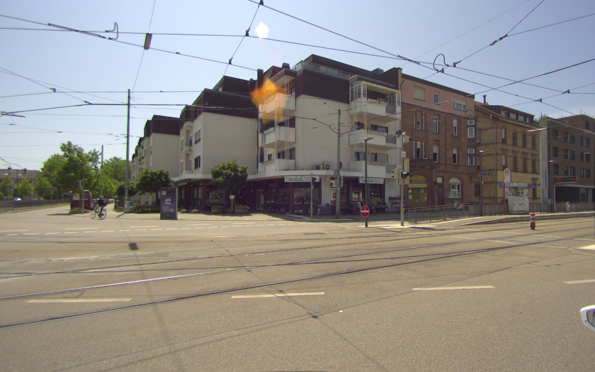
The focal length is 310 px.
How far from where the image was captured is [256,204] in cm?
3464

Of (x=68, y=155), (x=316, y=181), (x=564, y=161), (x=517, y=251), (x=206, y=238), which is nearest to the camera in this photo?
(x=517, y=251)

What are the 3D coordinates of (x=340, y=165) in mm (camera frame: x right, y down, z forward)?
(3786, -2043, 28495)

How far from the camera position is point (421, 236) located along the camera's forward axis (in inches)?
462

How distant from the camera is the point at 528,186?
48323mm

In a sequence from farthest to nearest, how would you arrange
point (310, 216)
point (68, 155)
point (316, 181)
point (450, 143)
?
point (450, 143), point (68, 155), point (316, 181), point (310, 216)

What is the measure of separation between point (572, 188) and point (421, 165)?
154ft

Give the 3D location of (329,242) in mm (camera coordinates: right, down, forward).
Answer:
(971, 1705, 10046)

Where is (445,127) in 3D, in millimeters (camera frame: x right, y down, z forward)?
(17639, -7057, 36944)

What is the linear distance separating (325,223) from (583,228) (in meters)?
12.9

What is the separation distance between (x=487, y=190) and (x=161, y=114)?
4743 centimetres

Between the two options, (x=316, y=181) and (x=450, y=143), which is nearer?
(x=316, y=181)

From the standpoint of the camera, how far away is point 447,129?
1468 inches

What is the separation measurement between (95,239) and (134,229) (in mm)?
3488

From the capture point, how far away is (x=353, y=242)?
9935 mm

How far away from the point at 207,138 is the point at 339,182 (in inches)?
614

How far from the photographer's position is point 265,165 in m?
28.1

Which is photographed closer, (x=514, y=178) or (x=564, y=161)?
(x=514, y=178)

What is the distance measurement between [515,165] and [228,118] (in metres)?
42.9

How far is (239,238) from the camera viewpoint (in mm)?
10883

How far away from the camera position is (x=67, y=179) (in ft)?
106

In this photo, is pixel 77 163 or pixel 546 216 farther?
pixel 77 163

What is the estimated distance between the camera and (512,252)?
826 cm
